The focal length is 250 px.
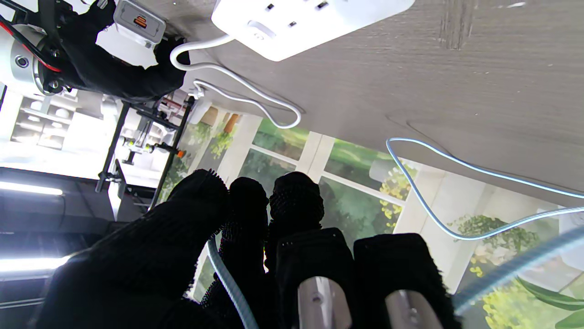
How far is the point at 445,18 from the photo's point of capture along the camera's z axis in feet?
0.376

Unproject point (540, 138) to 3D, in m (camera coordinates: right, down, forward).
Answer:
(0.188, -0.027, 0.180)

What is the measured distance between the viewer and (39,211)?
2096 mm

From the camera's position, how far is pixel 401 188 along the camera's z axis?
0.503 meters

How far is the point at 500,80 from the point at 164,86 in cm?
33.6

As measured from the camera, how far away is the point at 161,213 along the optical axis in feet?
0.226

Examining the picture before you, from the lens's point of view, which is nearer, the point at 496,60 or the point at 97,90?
the point at 496,60

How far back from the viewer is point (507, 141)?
0.698ft

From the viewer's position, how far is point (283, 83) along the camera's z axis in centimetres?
34.2

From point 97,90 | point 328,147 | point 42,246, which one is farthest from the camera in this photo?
point 42,246

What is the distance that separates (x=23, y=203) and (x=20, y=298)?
31.10 inches

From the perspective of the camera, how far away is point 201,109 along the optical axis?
40.98 inches

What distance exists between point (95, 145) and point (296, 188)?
2.691 m

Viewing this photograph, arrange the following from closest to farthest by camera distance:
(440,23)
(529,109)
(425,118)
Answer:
(440,23) → (529,109) → (425,118)

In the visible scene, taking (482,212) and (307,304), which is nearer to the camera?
(307,304)

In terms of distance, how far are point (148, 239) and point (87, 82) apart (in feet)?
1.116

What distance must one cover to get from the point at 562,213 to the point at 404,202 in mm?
216

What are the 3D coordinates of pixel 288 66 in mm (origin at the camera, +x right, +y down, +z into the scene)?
(4, -116, 269)

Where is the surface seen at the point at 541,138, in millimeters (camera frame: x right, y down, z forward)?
(188, -27, 180)

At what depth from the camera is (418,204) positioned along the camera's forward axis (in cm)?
47.9

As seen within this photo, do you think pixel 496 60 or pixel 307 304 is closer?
pixel 307 304

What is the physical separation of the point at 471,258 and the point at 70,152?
8.998ft

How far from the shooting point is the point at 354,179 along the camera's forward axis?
576 millimetres
